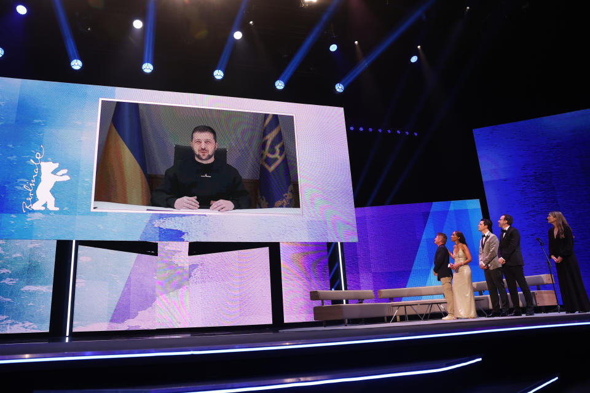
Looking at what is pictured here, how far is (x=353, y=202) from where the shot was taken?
25.7 feet

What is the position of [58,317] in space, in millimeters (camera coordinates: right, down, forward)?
(-3543, 1815, 6539)

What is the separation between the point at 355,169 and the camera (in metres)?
9.59

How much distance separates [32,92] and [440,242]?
6409mm

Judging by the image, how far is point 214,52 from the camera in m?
7.57

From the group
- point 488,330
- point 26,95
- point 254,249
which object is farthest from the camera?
point 254,249

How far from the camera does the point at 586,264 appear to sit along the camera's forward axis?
332 inches

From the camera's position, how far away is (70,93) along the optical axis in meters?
6.75

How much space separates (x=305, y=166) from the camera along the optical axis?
25.3 ft

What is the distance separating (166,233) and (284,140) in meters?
2.56

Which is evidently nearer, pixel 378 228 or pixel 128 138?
pixel 128 138

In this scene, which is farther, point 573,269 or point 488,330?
point 573,269

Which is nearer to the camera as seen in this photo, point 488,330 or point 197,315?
point 488,330

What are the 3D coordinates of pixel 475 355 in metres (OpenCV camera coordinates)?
(1.36, 1.19, 3.28)

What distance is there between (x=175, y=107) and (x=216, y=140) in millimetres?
867

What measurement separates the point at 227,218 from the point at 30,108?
333 centimetres

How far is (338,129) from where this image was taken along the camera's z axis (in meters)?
8.20

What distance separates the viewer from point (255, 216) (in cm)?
718

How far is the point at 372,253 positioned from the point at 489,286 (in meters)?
3.51

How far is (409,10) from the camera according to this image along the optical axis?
7.59 meters

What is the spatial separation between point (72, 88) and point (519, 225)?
28.4 feet

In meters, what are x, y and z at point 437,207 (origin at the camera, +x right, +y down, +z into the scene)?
(3.14, 0.25, 9.66)

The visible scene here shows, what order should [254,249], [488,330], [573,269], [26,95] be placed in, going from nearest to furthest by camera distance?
1. [488,330]
2. [573,269]
3. [26,95]
4. [254,249]
